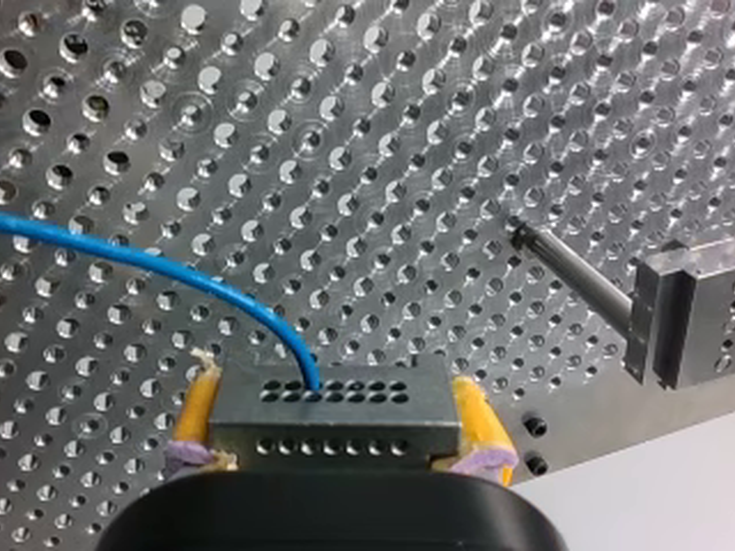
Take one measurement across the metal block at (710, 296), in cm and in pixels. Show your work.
Physical size ≈ 4.2 cm
Edge pixels: (699, 381), (718, 243)
Apparent size = √((718 − 699)² + (381 − 243)²) = 139 px
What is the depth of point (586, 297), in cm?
26.8
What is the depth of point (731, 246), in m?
0.195
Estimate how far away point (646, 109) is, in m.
0.288
